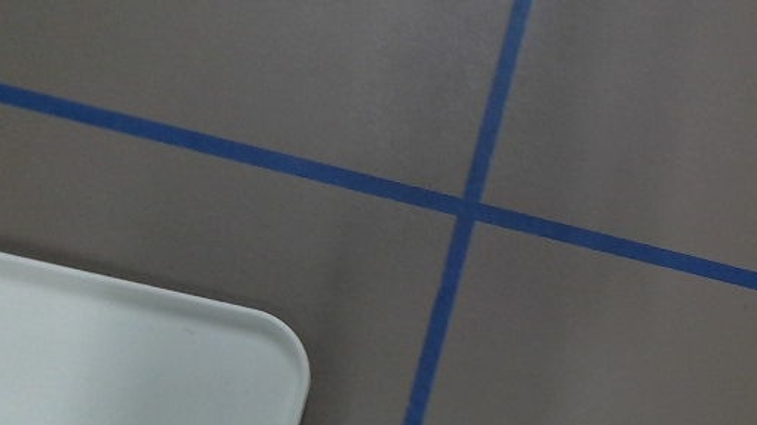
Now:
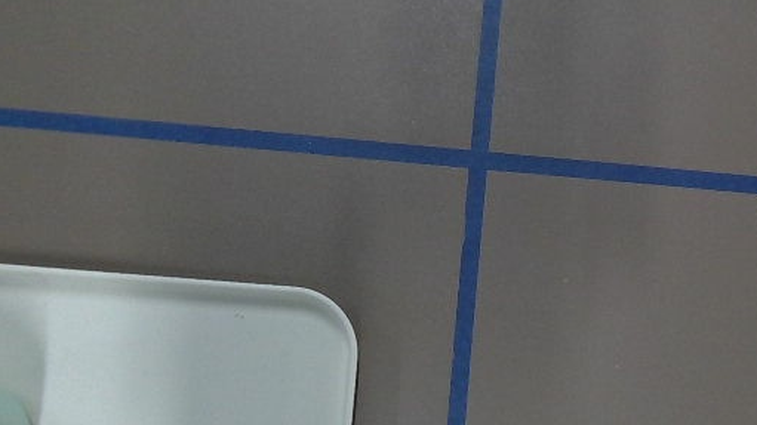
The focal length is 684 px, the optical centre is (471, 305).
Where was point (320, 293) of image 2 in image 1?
[278, 319]
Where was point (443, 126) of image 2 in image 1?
[438, 169]
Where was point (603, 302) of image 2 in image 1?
[572, 374]
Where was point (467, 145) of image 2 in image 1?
[459, 193]
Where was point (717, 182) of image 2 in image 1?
[703, 272]
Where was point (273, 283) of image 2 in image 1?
[233, 298]
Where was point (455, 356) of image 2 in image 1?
[410, 405]
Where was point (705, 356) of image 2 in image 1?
out of view
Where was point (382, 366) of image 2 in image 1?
[332, 404]
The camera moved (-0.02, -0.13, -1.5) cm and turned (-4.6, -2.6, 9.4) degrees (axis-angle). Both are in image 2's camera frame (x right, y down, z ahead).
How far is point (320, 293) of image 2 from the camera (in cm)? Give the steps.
In image 1: (278, 319)
Lens distortion: small
Without the rotation = (278, 319) rotated by (4.6, 2.6, -9.4) degrees = (311, 293)
Disparity in x = 311 - 320 = -9 px, too small to triangulate
Estimated depth: about 36.1 cm
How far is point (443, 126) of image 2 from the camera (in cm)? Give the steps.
In image 1: (438, 169)
Lens distortion: small
Without the rotation = (438, 169) rotated by (4.6, 2.6, -9.4) degrees = (442, 116)
Disparity in y = 116 - 126 = -10 px
Pixels from centre = 116 - 305 = -189 px
Depth = (focal length * move down - pixels from centre * move ahead) / disparity = (684 * (-0.13) - (-189) * (-1.5)) / (-10) = (-88.92 - 283.5) / (-10) = -372.42 / (-10) = 37.2 cm
